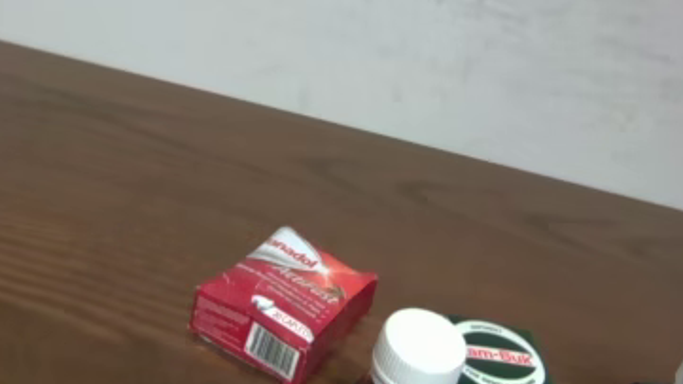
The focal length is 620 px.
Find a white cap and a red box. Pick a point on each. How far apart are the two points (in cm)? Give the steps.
White cap: at (422, 345), depth ≈ 20.4 cm
Red box: at (279, 307), depth ≈ 31.8 cm
Offset across the image ≈ 5.4 cm
Depth offset = 31.8 - 20.4 = 11.4 cm
Straight-line distance = sqrt(offset across the image^2 + depth offset^2) = sqrt(5.4^2 + 11.4^2) = 12.6 cm
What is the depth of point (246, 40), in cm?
59.4
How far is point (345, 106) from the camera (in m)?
0.612
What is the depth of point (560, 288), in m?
0.456
